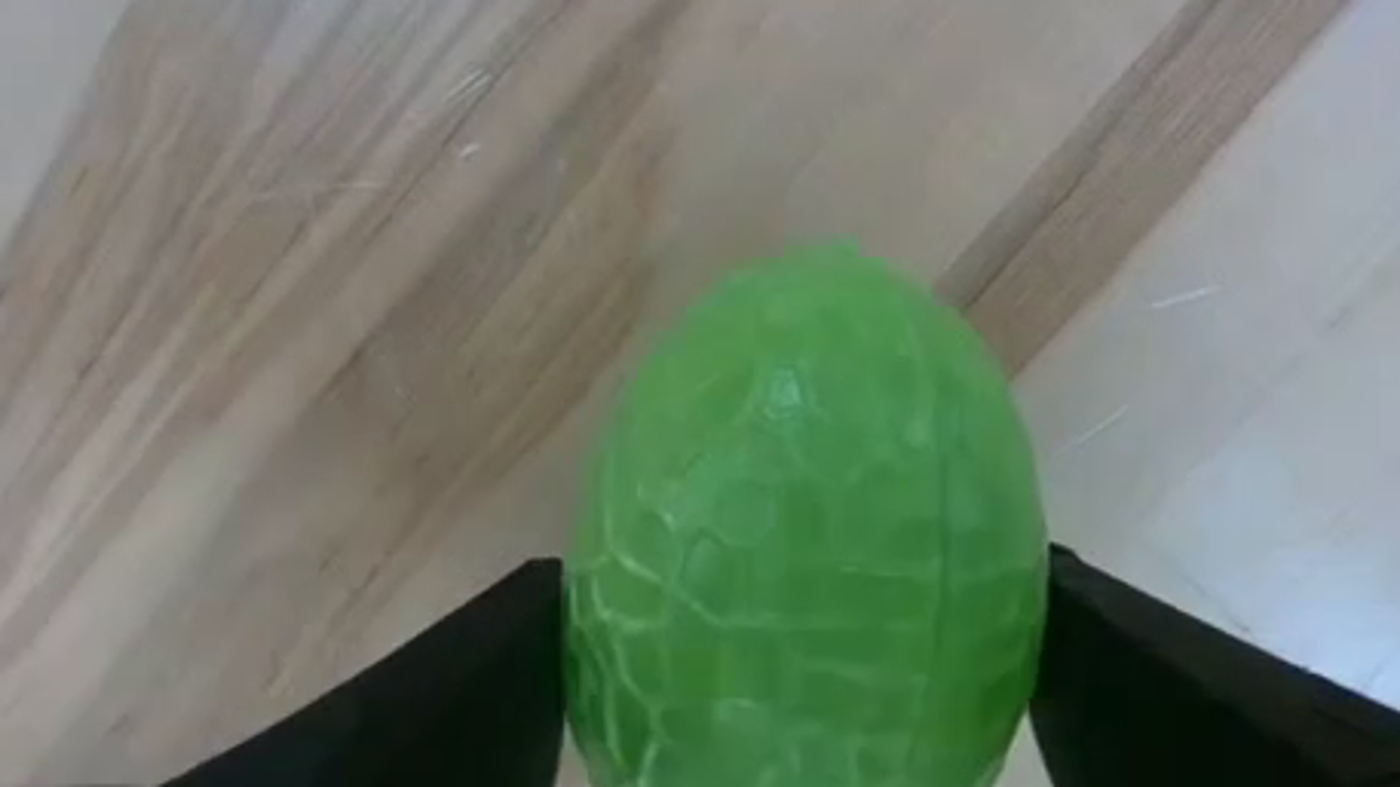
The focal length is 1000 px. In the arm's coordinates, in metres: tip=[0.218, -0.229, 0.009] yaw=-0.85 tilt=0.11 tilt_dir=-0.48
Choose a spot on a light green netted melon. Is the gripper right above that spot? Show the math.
Light green netted melon: pixel (804, 589)
Where the gripper would land: (788, 599)
Offset right in the image: about -0.003 m
Offset up in the image: about 0.015 m
Image right, in the arm's axes = (cos(yaw), sin(yaw)) = (cos(-0.85), sin(-0.85)) = (0.660, -0.751)
Image up, in the arm's axes = (-sin(yaw), cos(yaw)) = (0.751, 0.660)
Move = offset right * image right + offset up * image up = -0.003 * (0.660, -0.751) + 0.015 * (0.751, 0.660) = (0.009, 0.012) m
Target = tip + move = (0.218, -0.229) + (0.009, 0.012) = (0.227, -0.217) m
Distance to move = sqrt(0.009^2 + 0.012^2) = 0.015 m
Lined up (within 0.02 m)? 0.015 < 0.02, so yes
